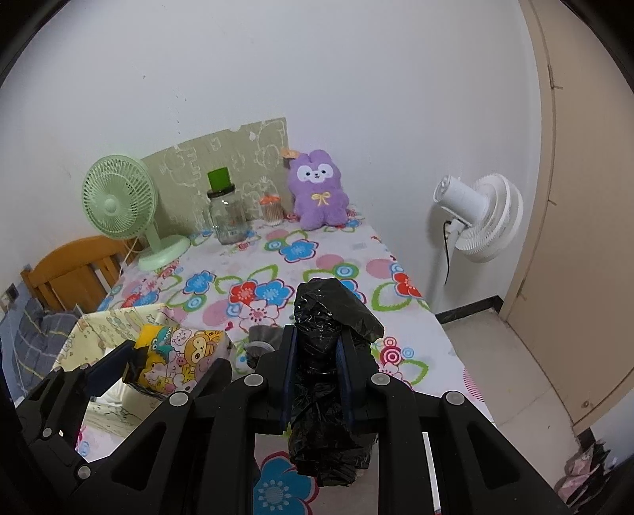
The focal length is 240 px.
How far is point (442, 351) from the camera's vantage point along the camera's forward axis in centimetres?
26.7

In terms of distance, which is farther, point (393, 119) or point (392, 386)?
point (393, 119)

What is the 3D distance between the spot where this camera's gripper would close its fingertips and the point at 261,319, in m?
0.25

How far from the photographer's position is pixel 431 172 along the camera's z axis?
0.69 meters

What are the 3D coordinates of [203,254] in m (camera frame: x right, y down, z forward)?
(-0.278, -0.043, 0.567)

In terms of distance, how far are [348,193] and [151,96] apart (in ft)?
2.23

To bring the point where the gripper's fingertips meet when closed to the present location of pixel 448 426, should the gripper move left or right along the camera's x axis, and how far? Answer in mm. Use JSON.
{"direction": "right", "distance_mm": 40}

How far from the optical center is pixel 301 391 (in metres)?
0.11

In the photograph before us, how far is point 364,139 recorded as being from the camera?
0.62 meters

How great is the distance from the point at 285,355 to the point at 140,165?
0.54 meters

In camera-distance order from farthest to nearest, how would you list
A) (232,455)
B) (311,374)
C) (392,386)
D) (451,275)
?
(451,275)
(311,374)
(392,386)
(232,455)

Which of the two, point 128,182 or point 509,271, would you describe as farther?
point 509,271

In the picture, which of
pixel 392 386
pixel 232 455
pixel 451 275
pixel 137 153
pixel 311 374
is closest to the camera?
pixel 232 455

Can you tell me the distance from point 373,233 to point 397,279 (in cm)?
17.8

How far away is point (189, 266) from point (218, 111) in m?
0.42

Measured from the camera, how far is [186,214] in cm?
66.9

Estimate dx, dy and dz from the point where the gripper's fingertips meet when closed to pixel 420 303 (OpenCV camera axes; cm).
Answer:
(15.8, 1.2, 21.2)

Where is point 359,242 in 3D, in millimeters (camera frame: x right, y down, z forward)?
(96, -62, 513)

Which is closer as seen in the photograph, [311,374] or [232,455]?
[232,455]

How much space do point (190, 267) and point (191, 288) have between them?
0.298 ft

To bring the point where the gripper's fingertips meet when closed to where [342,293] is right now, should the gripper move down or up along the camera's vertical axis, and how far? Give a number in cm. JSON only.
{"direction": "up", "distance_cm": 2.6}

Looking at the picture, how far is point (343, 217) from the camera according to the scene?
1.928 ft

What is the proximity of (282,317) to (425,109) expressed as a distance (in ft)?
2.36

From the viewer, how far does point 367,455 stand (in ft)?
0.33

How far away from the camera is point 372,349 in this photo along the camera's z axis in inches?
11.43

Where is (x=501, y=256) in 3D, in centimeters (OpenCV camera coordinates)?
(91.2, -7.4, 94.1)

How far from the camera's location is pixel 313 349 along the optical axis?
111 millimetres
